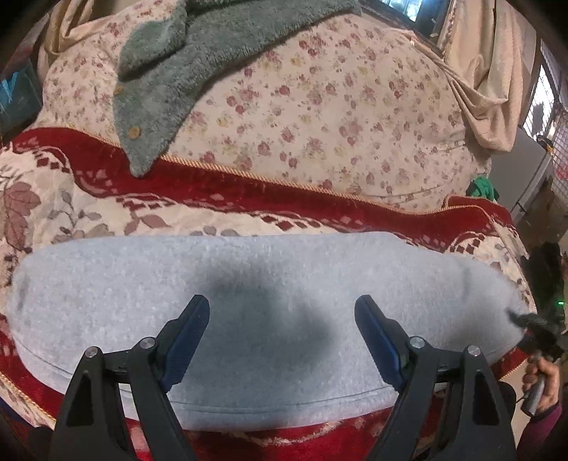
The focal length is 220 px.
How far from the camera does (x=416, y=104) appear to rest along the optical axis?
0.45 m

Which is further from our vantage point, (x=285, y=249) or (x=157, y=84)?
(x=157, y=84)

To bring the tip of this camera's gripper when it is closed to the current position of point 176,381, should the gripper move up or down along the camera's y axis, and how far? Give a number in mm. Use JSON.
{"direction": "down", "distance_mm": 21}

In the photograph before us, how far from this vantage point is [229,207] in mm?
387

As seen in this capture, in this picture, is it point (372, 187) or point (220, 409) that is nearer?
point (220, 409)

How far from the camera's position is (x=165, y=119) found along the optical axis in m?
0.33

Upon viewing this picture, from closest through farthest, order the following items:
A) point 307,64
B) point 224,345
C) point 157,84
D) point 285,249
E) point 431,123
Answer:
1. point 224,345
2. point 285,249
3. point 157,84
4. point 307,64
5. point 431,123

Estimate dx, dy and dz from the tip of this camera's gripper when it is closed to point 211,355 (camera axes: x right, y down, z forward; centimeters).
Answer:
(-5.9, 6.4, 2.7)

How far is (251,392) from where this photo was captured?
0.14m

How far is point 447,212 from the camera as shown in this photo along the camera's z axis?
0.52 m

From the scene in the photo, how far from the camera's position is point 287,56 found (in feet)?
1.18

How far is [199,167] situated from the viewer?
0.40 metres

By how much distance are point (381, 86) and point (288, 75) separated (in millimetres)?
247

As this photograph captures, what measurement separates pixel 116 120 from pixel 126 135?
0.05m

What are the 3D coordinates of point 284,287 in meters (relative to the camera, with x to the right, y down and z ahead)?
(0.002, 0.052, 0.227)

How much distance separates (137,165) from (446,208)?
0.82 meters

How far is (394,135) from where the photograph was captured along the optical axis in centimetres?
48.4

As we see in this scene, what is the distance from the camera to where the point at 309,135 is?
0.43 meters

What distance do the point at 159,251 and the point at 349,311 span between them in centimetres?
21.4

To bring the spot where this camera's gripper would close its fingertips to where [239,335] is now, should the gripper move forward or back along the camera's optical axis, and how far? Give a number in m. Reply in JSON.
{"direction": "forward", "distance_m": 0.048}

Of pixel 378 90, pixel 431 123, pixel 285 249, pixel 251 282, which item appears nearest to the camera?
pixel 251 282

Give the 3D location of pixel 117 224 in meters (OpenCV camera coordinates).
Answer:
(-0.266, -0.022, 0.278)

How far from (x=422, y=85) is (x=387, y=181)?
33.9cm

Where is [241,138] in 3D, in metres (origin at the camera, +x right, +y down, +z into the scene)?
(-0.083, -0.203, 0.403)

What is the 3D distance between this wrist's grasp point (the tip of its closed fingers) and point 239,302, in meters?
0.09

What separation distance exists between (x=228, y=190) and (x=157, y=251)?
24.2 cm
